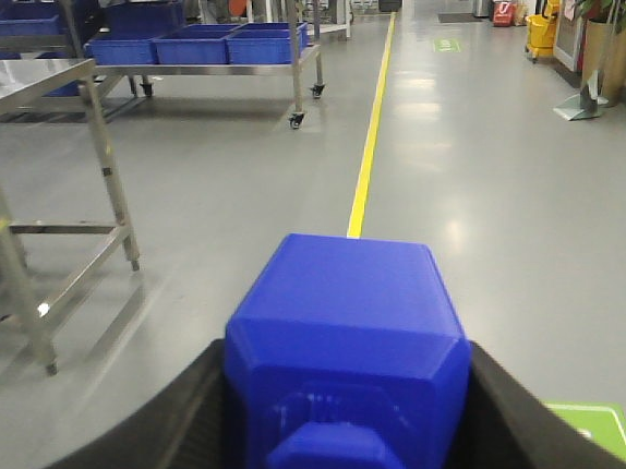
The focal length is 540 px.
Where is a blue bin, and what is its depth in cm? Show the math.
Location: (348, 362)
Edges: (227, 378), (467, 380)
Size in the image = sqrt((467 - 227)^2 + (380 - 378)^2) = 240 px
True size ≈ 4.4 cm
Depth = focal length * true size / size in the image = 540 * 4.4 / 240 = 9.9 cm
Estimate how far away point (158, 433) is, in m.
0.080
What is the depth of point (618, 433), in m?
1.348
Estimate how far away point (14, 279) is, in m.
1.421
